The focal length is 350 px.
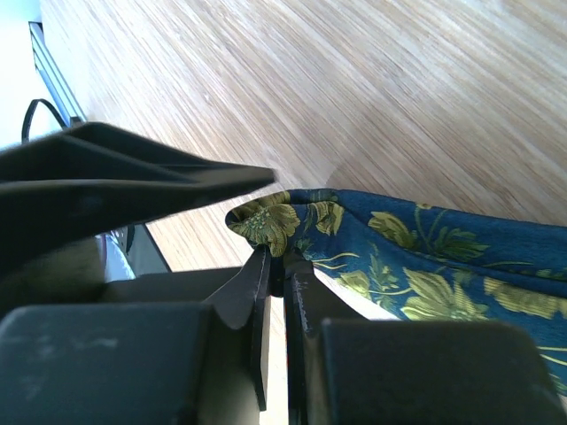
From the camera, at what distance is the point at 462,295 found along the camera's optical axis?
0.384 ft

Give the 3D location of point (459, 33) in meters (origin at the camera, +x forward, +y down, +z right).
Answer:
(0.106, -0.055, 0.054)

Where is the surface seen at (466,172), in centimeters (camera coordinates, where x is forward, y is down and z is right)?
(11.5, -1.3, 6.1)

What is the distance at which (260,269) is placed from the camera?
113 mm

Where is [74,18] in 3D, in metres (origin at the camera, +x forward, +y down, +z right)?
(0.377, -0.213, -0.231)

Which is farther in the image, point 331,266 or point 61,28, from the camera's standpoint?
point 61,28

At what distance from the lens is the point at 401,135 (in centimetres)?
12.9

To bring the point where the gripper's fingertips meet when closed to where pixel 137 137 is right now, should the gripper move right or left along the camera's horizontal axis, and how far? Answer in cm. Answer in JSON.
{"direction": "left", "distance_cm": 5.8}

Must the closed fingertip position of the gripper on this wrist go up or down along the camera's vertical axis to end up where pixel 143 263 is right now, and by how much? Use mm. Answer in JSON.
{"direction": "down", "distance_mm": 44}

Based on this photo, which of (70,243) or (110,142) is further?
(110,142)

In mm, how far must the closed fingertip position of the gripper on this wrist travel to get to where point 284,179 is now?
51

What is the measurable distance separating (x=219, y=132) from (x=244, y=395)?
0.593ft

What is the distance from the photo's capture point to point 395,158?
0.437 ft

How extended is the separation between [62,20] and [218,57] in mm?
343

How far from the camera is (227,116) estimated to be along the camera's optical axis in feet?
0.690

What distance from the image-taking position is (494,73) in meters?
0.102

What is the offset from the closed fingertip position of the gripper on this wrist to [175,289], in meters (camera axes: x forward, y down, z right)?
(0.000, 0.015, -0.044)

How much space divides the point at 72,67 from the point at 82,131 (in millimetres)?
397

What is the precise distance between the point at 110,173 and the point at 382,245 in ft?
0.341

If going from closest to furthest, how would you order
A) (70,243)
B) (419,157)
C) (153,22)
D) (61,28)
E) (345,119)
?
1. (70,243)
2. (419,157)
3. (345,119)
4. (153,22)
5. (61,28)

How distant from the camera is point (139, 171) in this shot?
0.123m

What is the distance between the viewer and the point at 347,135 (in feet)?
0.483

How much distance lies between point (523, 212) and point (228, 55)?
0.163 m

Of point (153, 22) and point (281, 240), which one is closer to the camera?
point (281, 240)

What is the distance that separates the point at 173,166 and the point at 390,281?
97 mm

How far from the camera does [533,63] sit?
0.094 metres

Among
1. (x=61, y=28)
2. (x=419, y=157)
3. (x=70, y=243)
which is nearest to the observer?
(x=70, y=243)
